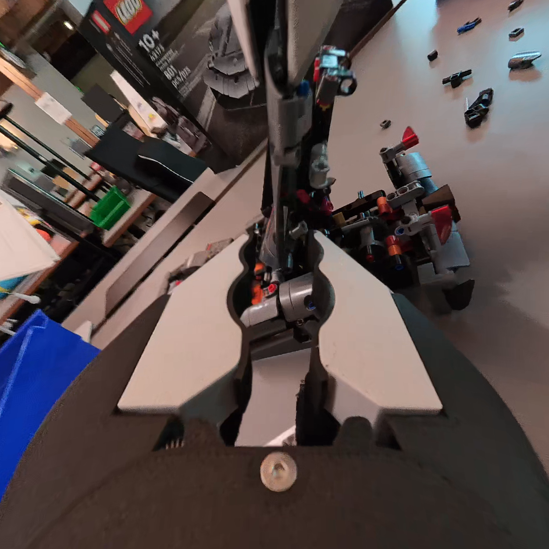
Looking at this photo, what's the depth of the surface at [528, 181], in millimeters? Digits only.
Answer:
177
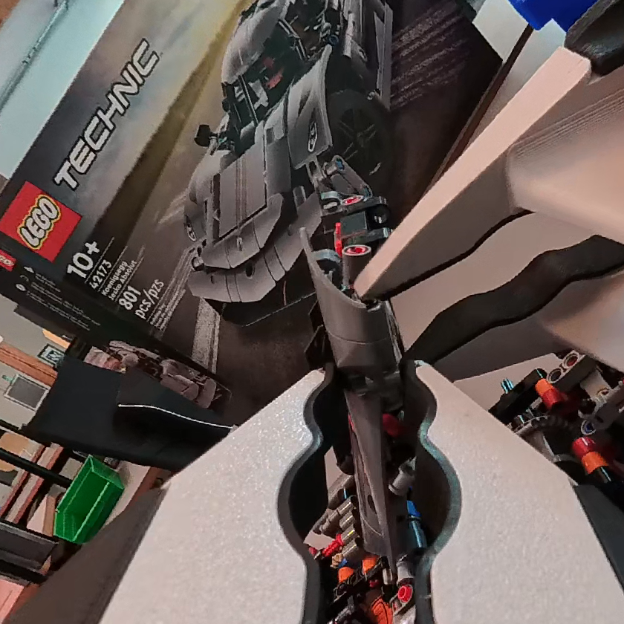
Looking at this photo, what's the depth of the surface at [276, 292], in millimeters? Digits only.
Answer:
521
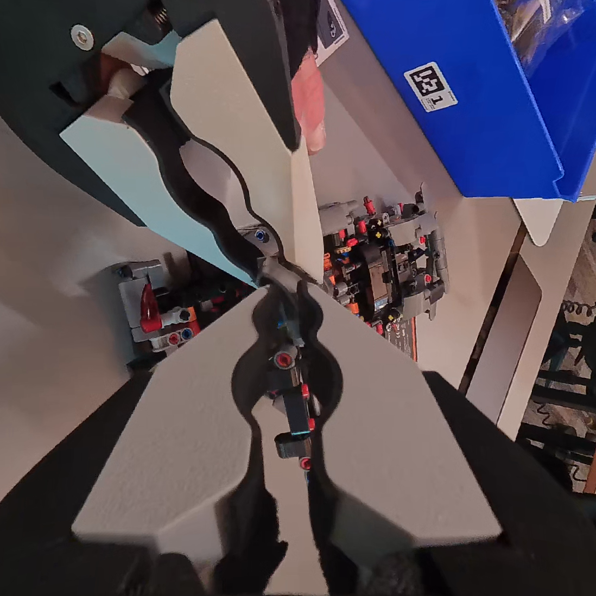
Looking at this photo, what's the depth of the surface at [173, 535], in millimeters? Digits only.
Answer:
60
